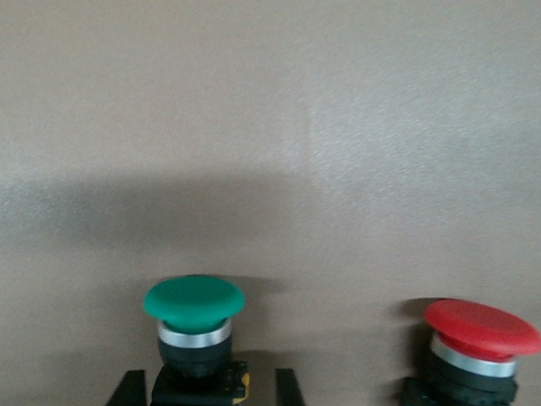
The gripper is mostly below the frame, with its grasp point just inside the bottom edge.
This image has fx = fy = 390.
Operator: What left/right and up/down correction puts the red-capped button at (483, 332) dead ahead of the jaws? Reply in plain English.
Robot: Shift it 9.9 cm to the right and 3.1 cm up.
